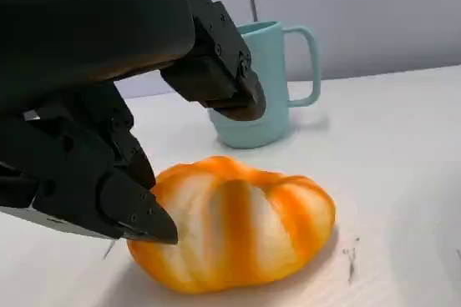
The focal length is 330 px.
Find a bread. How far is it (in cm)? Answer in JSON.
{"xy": [235, 222], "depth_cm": 13.9}
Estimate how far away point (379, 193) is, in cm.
19.8
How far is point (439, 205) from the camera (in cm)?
17.7
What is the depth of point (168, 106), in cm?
48.9
